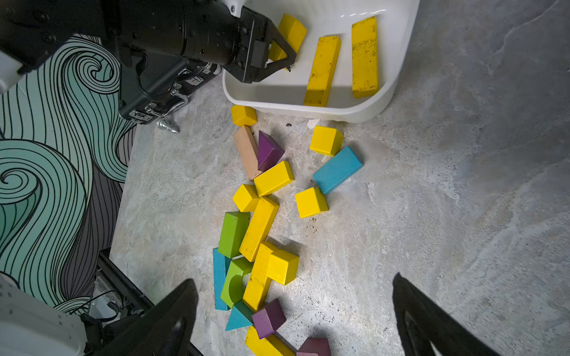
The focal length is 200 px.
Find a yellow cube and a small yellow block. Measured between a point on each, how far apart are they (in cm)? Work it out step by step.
Yellow cube: at (327, 137), depth ≈ 25.2 cm
Small yellow block: at (244, 116), depth ≈ 33.0 cm
Gap across the image ≈ 13.1 cm
Depth gap = 33.0 - 25.2 = 7.8 cm
Total distance = √(gap across the image² + depth gap²) = √(13.1² + 7.8²) = 15.2 cm
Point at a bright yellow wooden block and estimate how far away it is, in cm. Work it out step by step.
Position in the image: (319, 84)
Edge pixels: (311, 68), (333, 73)
Span in pixels = √((333 - 311)² + (73 - 68)²) = 23 px
Real span ≈ 3.3 cm
Distance from the camera = focal length × real span / span in pixels = 200 × 3.3 / 23 = 28.7 cm
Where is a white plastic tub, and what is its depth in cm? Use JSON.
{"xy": [276, 95], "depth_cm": 33.2}
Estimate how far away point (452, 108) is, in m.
0.22
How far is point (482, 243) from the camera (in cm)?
19.5
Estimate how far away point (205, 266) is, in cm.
36.5
